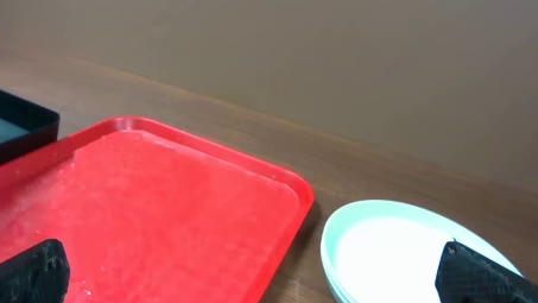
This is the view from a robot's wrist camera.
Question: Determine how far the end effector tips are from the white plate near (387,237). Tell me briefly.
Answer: Estimated at 13.3 inches.

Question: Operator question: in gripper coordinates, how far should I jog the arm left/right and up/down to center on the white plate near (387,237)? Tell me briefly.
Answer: You'd move 5.3 inches right and 8.0 inches down.

